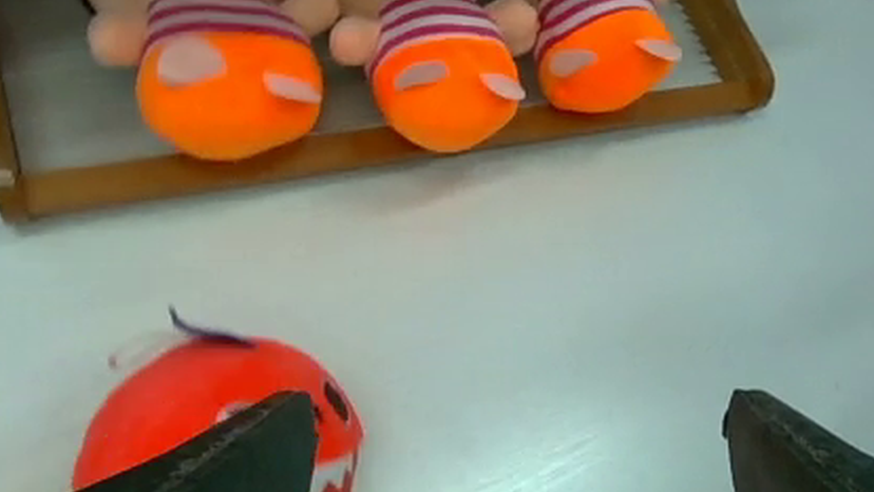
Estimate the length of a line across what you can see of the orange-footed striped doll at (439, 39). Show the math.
Physical size: about 11.8 cm
Edge pixels: (331, 43), (533, 37)
Size in the image = sqrt((533 - 331)^2 + (43 - 37)^2) = 202 px
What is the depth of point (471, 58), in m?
0.438
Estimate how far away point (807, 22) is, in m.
0.698
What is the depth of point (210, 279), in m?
0.441
